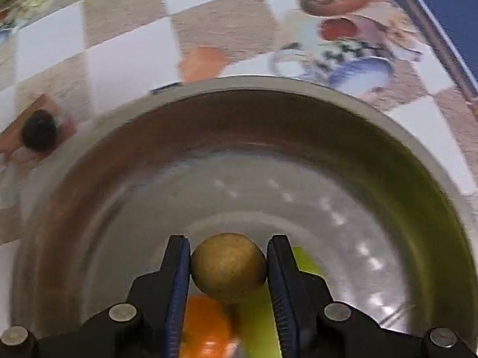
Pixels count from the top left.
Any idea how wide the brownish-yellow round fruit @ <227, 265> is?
24 millimetres.

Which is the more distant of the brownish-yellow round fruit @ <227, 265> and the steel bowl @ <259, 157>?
The steel bowl.

